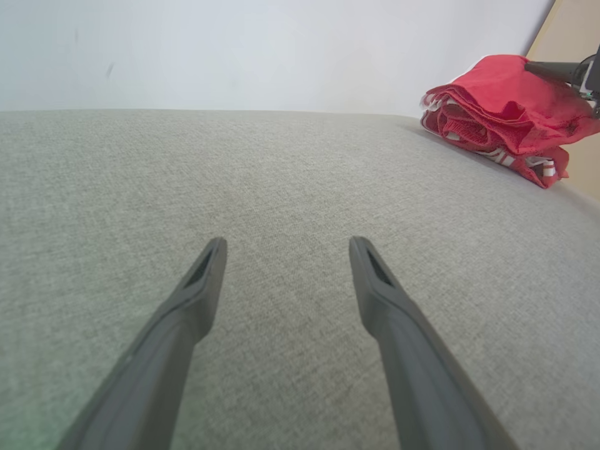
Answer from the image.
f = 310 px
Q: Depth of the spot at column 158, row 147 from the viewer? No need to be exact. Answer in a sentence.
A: Relative to the camera, the spot at column 158, row 147 sits at a depth of 7 inches.
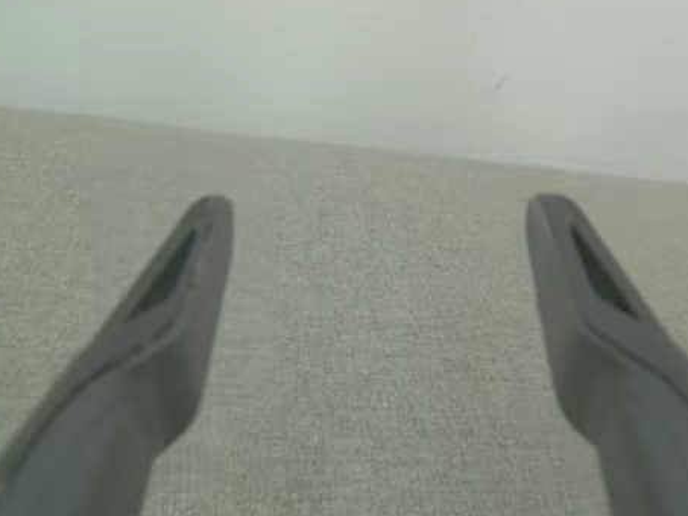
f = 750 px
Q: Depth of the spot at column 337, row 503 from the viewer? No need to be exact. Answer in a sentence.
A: Relative to the camera, the spot at column 337, row 503 sits at a depth of 9 inches.
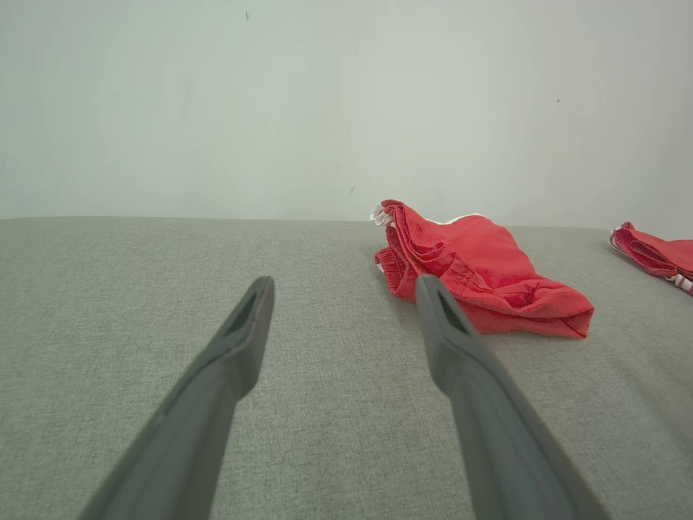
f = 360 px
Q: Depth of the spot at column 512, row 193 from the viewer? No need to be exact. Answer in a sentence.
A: Relative to the camera, the spot at column 512, row 193 sits at a depth of 28 inches.
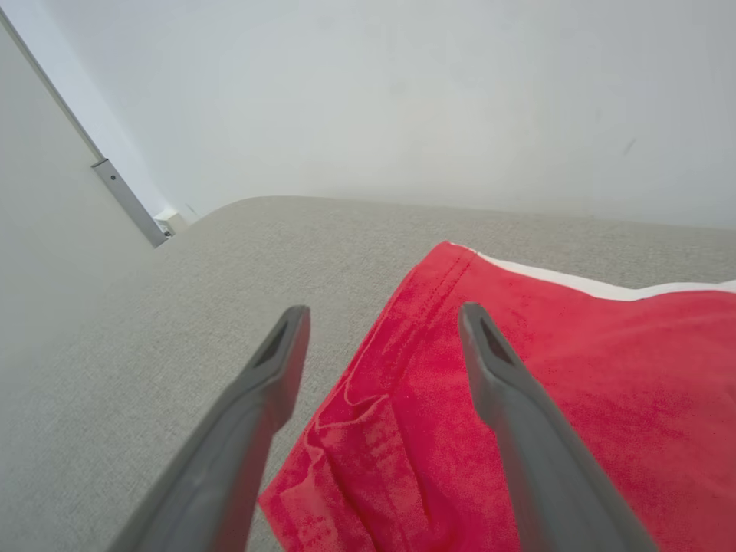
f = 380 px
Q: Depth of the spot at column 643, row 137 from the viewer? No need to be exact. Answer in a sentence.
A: Relative to the camera, the spot at column 643, row 137 sits at a depth of 13 inches.
